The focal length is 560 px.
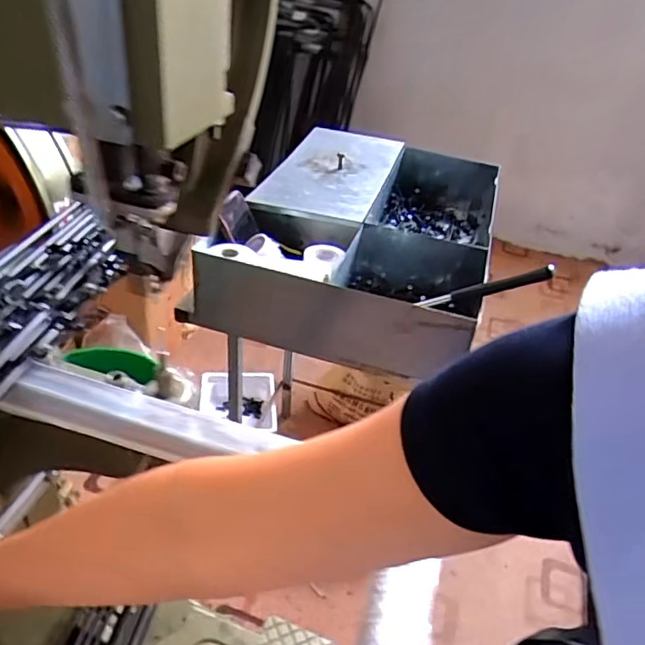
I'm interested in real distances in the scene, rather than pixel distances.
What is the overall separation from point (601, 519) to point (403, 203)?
3.437ft

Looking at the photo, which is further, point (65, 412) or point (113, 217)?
point (65, 412)

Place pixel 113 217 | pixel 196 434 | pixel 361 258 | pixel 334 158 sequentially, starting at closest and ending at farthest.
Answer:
pixel 113 217 < pixel 196 434 < pixel 361 258 < pixel 334 158

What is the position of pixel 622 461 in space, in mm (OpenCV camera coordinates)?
(102, 47, 190)

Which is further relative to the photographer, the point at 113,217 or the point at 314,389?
the point at 314,389

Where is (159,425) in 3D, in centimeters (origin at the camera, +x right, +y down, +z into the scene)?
(-13.0, 8.2, 44.4)

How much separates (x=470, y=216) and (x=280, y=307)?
602mm

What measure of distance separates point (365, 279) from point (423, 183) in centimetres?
42.4

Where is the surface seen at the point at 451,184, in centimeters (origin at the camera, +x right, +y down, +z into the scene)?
(29.2, -31.3, 127.0)

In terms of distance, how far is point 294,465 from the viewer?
279 mm

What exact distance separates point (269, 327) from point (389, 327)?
7.29 inches

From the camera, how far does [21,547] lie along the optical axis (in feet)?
1.170

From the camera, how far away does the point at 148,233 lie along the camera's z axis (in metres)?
0.382

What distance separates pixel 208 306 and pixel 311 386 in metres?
0.989

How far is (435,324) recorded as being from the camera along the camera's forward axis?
73.1cm

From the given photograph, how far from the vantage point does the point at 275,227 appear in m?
0.933

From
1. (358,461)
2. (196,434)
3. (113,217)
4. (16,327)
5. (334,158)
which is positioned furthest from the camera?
(334,158)

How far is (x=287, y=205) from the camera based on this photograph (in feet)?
3.058

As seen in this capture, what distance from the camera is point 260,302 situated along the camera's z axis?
31.89 inches

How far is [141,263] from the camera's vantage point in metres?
0.399

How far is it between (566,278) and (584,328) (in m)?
2.611

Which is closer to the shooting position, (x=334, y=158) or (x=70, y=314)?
(x=70, y=314)

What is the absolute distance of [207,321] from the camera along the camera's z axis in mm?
869
